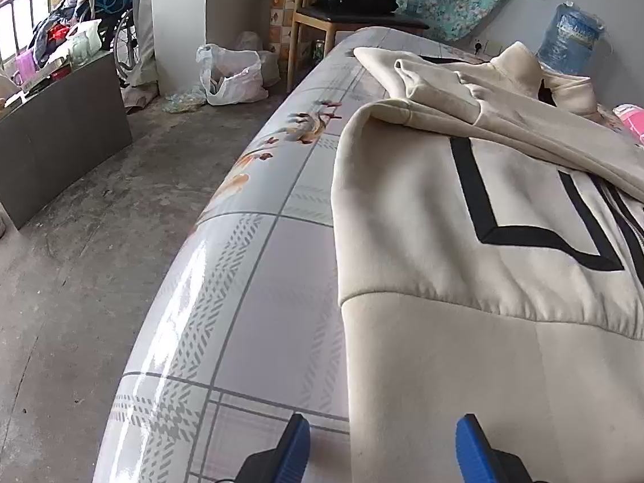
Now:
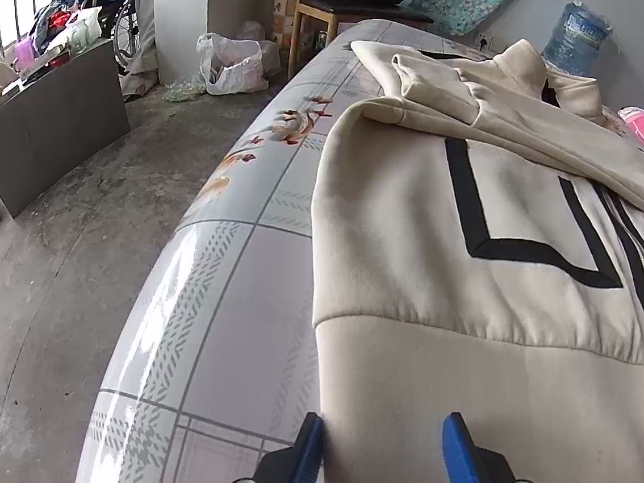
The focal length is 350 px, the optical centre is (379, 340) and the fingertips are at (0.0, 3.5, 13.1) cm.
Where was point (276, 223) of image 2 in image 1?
[297, 214]
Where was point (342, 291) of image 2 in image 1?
[365, 271]
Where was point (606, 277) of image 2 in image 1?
[608, 261]
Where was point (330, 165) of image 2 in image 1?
[345, 161]
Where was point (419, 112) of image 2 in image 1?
[425, 113]
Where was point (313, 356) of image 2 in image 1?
[340, 333]
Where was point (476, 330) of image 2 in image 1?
[490, 307]
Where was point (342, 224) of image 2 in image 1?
[361, 213]
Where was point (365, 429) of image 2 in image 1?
[390, 399]
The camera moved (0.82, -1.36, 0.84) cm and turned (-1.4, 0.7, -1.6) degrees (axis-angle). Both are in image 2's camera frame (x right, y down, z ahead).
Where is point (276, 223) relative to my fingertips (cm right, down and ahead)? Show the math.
Match in image 1: (297, 214)
Lens distortion: small
Corrected for the turn = (297, 214) rotated by (1.4, -0.7, 1.6) degrees = (295, 202)
Disparity in y = 202 - 223 = -21 px
Pixels from centre = 202 - 340 = -138 px
Depth = (focal length * move down - pixels from centre * move ahead) / disparity = (350 * (-1.36) - (-138) * 0.84) / (-21) = (-476 - (-115.92)) / (-21) = -360.08 / (-21) = 17.1 cm
Right of the camera: about -5.4 cm
Down from the camera: about -6.1 cm
From the fingertips = (right, down, depth) - fingertips = (-5.4, -6.1, 17.1) - (0.0, 3.5, 13.1) = (-5.4, -9.6, 4.0) cm
Would the fingertips close on that exact spot? no
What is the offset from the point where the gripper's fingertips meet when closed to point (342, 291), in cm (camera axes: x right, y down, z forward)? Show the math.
Match in image 1: (365, 271)
Lens distortion: small
Corrected for the turn = (365, 271) rotated by (1.4, -0.7, 1.6) degrees = (363, 262)
Disparity in y = 262 - 291 = -29 px
Pixels from centre = 262 - 340 = -78 px
Depth = (focal length * move down - pixels from centre * move ahead) / disparity = (350 * (-1.36) - (-78) * 0.84) / (-29) = (-476 - (-65.52)) / (-29) = -410.48 / (-29) = 14.2 cm
Right of the camera = (x - centre x) * depth / focal length = (342 - 379) * 14.2 / 350 = -1.5 cm
Down from the camera = (y - centre y) * depth / focal length = (291 - 340) * 14.2 / 350 = -2.0 cm
From the fingertips = (right, down, depth) - fingertips = (-1.5, -2.0, 14.2) - (0.0, 3.5, 13.1) = (-1.5, -5.5, 1.1) cm
Would the fingertips close on that exact spot? no
